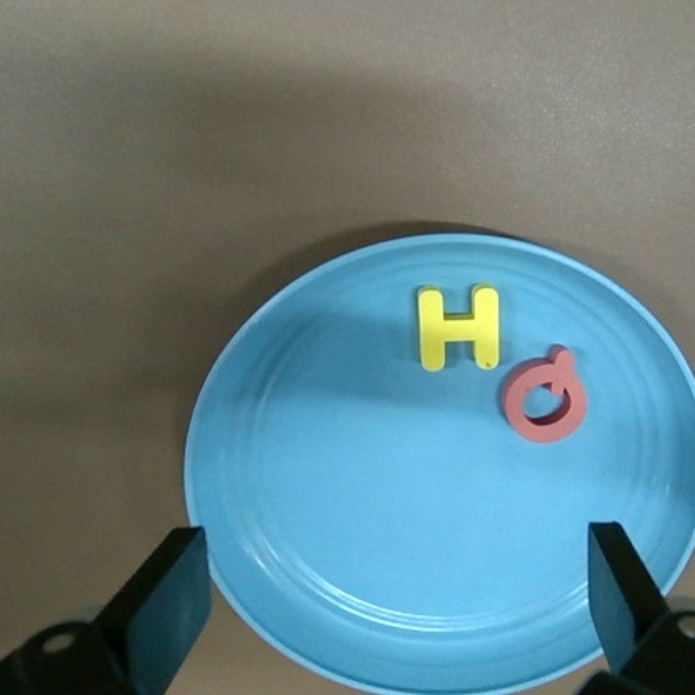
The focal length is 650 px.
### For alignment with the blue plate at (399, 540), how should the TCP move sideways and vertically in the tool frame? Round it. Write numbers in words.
left one centimetre, then down five centimetres

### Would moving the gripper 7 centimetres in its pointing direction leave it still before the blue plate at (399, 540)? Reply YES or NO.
YES

